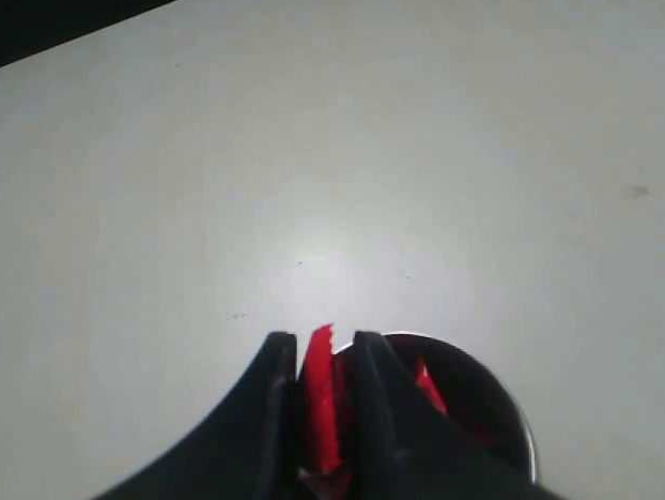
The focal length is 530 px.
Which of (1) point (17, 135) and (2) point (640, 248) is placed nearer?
(2) point (640, 248)

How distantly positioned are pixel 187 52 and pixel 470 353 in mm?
358

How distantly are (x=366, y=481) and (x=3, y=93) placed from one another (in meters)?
0.54

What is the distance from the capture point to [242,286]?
11.02 inches

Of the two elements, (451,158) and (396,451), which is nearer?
(396,451)

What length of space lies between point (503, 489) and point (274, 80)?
1.202ft

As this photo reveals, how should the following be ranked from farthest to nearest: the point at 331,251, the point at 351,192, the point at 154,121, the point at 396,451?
the point at 154,121 > the point at 351,192 > the point at 331,251 > the point at 396,451

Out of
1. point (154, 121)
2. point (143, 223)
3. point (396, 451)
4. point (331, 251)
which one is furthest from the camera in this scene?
point (154, 121)

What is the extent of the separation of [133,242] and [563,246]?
0.24 metres

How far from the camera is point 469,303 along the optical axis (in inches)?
9.52

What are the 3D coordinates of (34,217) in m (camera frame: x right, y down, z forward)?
(-0.203, -0.022, 0.360)

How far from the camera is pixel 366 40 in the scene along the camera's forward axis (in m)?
0.39

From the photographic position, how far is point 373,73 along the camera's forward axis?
366 mm

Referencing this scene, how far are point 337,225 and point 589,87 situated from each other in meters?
0.17

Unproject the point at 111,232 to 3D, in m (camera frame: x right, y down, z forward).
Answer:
(-0.139, -0.011, 0.332)

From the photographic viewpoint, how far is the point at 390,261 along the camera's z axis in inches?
10.50

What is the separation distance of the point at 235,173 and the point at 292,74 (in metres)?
0.10

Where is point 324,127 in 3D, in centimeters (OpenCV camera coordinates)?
(-0.5, -8.0, 34.3)

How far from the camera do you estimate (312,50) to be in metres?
0.40

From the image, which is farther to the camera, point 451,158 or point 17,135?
point 17,135

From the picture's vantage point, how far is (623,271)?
0.23 m

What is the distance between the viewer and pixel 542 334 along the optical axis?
22.6 centimetres

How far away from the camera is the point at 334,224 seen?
0.955 ft
